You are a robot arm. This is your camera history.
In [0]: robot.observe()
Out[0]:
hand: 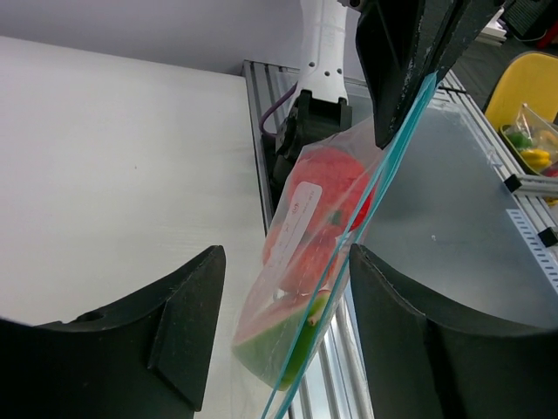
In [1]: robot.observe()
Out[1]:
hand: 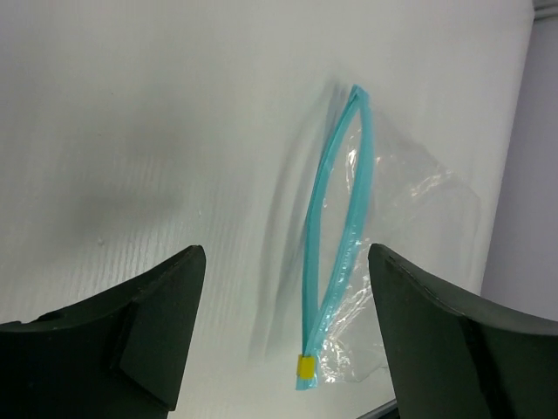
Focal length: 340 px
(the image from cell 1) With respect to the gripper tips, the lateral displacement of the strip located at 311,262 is 0.020 m to the right.
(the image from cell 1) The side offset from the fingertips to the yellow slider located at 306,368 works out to 0.014 m to the right.
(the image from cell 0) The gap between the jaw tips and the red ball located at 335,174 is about 0.071 m.
